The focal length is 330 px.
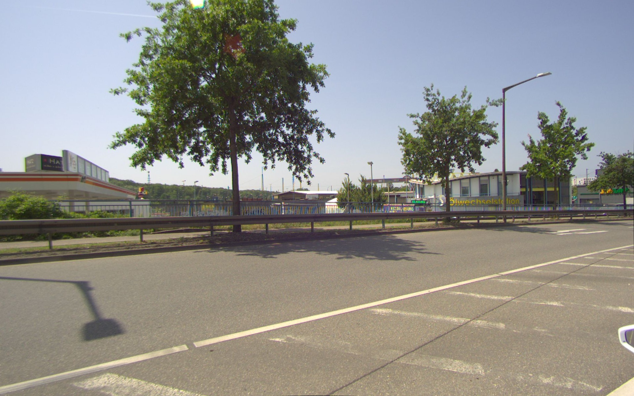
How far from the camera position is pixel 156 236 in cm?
1103

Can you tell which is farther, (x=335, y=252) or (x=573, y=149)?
(x=573, y=149)

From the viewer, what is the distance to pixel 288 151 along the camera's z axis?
13.6 m

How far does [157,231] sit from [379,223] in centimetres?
1050

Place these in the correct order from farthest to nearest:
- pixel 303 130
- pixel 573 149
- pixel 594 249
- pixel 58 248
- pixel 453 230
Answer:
1. pixel 573 149
2. pixel 453 230
3. pixel 303 130
4. pixel 594 249
5. pixel 58 248

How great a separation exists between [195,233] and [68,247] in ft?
13.7

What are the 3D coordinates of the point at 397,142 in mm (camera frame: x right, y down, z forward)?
(4360, -3104, 18126)

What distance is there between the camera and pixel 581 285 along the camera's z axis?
19.3ft

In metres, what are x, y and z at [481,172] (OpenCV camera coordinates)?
(21.51, -3.53, 43.12)

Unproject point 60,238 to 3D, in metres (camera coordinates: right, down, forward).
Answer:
(-7.98, 1.13, 10.01)

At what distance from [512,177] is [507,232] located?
33513 millimetres

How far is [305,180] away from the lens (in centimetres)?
1350

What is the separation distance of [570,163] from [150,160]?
27614mm

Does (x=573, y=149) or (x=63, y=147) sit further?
(x=573, y=149)

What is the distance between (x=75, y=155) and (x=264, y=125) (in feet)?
41.3

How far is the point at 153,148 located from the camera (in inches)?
435

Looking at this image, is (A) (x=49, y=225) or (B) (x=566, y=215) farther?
(B) (x=566, y=215)

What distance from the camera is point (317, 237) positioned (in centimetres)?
1192

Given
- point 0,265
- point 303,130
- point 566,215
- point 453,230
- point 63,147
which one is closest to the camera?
point 0,265

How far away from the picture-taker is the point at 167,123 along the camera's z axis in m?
9.96

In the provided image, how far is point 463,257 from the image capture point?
844 cm

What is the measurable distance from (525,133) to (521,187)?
25.1 m

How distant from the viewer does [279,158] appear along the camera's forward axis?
14.1 m
